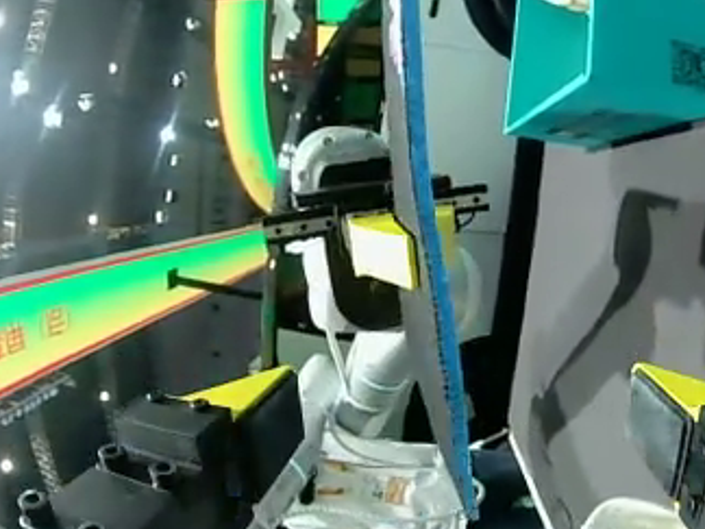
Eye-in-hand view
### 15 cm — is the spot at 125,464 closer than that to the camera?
yes

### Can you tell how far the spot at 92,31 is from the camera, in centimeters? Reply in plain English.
The range from the camera to the spot at 92,31 is 497.6 cm.

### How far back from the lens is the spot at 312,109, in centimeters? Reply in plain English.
The estimated depth of the spot at 312,109 from the camera is 266.3 cm.

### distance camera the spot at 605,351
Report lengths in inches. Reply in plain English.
From the lens, the spot at 605,351 is about 20.5 in away.

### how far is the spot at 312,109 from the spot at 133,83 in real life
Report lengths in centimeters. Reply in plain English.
A string stretched from the spot at 133,83 to the spot at 312,109 would measure 472.8 cm.

